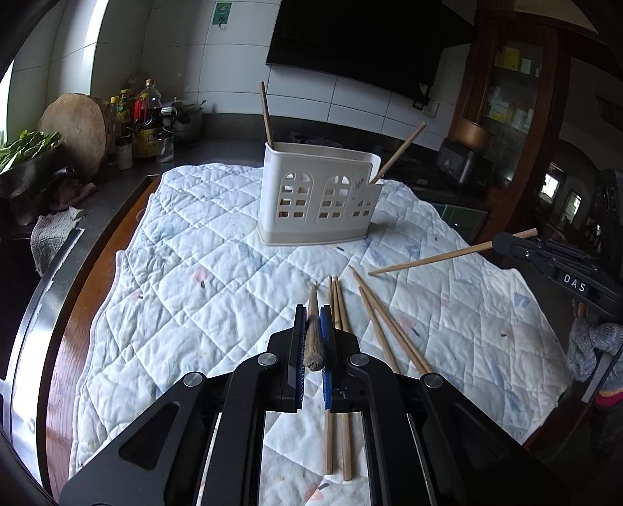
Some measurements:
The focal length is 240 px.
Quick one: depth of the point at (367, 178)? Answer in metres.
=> Maybe 0.344 m.
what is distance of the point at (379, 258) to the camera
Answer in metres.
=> About 0.388 m from the camera.
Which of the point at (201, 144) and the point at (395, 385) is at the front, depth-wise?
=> The nearer one is the point at (395, 385).
